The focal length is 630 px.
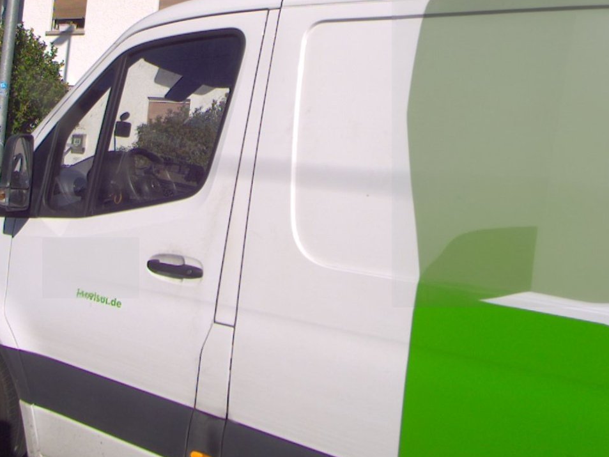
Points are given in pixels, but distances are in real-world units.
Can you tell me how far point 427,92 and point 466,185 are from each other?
29 centimetres

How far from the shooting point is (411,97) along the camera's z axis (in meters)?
2.03

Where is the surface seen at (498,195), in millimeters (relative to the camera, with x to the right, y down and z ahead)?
(541, -94, 1920)

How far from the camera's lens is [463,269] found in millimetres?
1921

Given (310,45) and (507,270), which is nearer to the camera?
(507,270)

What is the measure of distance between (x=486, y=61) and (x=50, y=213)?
175 cm

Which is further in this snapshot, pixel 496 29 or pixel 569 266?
pixel 496 29

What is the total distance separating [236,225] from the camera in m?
2.19

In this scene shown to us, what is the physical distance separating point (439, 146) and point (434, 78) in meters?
0.20

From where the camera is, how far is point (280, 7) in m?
2.17

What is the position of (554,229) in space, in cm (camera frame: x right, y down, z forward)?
(67, 0, 187)

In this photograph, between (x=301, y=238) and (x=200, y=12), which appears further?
(x=200, y=12)

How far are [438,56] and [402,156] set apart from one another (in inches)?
12.4

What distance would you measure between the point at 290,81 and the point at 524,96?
72 cm

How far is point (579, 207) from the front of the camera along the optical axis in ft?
6.06

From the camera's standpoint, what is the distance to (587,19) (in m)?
1.86

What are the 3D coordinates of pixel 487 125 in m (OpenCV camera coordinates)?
(0.52, -0.29, 1.93)

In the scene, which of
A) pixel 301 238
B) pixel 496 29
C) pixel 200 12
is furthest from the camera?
pixel 200 12

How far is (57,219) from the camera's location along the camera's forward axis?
98.5 inches

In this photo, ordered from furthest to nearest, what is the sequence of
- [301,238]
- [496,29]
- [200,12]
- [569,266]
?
[200,12], [301,238], [496,29], [569,266]

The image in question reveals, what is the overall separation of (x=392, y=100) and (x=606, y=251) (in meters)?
0.70

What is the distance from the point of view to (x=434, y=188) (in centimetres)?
198

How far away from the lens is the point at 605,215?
1815mm
